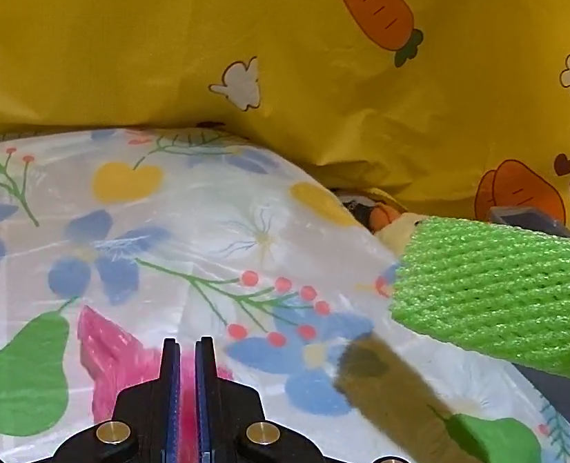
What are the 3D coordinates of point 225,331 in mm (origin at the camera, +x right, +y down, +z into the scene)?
(-35, 60, 247)

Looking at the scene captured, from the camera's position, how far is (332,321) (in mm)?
280

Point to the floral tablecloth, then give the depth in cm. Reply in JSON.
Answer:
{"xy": [261, 237], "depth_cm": 32.9}

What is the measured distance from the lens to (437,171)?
2.140 ft

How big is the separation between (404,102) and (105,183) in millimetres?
458

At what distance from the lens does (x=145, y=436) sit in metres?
0.075

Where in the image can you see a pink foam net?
(116,354)

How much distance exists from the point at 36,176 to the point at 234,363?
0.779 ft

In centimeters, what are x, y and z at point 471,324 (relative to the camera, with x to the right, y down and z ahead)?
(7.9, 3.6, 16.0)

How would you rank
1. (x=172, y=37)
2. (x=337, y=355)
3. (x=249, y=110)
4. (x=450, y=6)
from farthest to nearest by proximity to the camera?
1. (x=450, y=6)
2. (x=249, y=110)
3. (x=172, y=37)
4. (x=337, y=355)

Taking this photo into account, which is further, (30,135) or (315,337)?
(30,135)

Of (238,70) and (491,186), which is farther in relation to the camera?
(491,186)

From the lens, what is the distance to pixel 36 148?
1.105 feet

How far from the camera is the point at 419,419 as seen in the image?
229 millimetres

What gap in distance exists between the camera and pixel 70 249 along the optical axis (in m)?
0.270

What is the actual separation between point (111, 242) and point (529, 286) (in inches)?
10.45

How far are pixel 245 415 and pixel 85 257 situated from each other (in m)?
0.226

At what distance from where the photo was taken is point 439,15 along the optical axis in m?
0.532

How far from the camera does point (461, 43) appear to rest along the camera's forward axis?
1.836 feet
